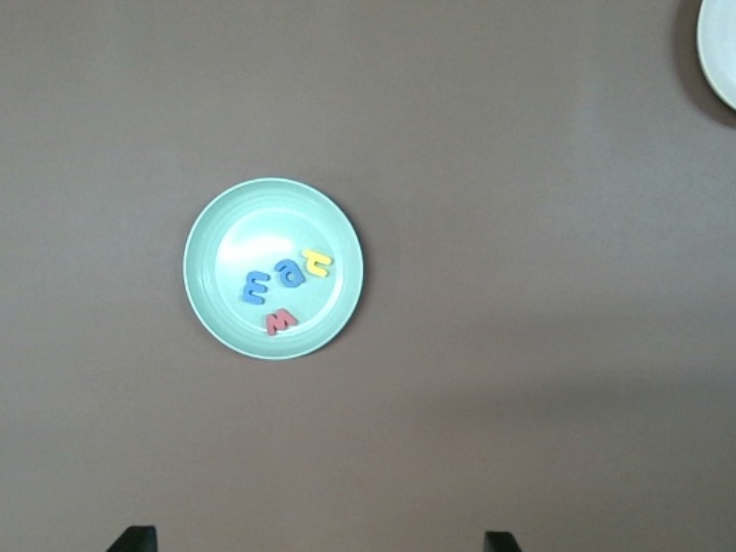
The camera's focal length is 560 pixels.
Judging by the image, how wide do you think the green plate is? (in mm) A rough figure will do. Answer in a sentence. Side to side, the width of the green plate is about 198 millimeters.
please estimate depth for the green plate
(in mm) A rough figure will do. Answer in a sentence. Measured from the camera, the green plate is 633 millimeters away.
